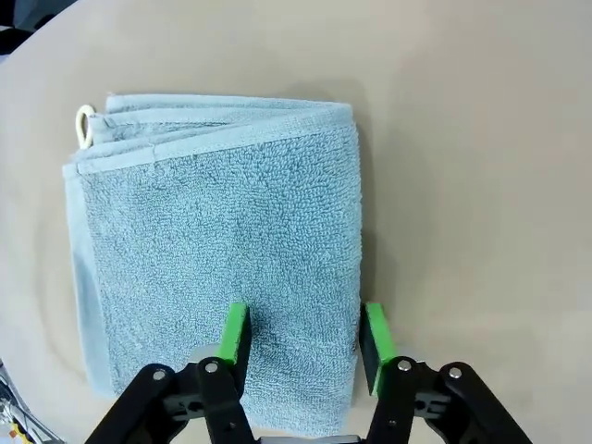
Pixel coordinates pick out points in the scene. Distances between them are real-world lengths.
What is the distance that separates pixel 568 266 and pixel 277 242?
0.13 metres

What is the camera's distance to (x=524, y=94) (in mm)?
106

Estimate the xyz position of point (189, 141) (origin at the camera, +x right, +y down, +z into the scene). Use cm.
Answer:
(-4.7, -3.8, 13.8)

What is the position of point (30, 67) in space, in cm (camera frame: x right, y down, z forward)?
(-22.3, -13.5, 19.1)

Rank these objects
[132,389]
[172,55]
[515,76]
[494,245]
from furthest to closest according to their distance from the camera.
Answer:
[172,55]
[494,245]
[515,76]
[132,389]

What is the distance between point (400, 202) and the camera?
137 millimetres

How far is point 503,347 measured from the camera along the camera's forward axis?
0.454 feet

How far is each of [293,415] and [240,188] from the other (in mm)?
115

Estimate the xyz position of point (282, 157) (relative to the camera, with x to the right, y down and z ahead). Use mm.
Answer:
(-6, -27, 124)

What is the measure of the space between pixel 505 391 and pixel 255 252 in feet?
0.51

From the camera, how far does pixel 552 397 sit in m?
0.14

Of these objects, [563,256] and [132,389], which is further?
[563,256]

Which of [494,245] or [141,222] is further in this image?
[141,222]

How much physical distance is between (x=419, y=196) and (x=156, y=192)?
120 millimetres

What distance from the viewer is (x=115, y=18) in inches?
6.07

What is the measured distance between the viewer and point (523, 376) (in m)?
0.14

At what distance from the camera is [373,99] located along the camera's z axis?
0.420ft

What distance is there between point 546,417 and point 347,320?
0.15 metres

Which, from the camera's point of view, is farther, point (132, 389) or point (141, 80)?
point (141, 80)

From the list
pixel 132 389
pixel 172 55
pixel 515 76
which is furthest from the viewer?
pixel 172 55

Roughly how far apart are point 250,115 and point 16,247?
31.4 cm

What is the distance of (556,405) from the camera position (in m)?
0.14

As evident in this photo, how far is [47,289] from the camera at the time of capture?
0.26 meters
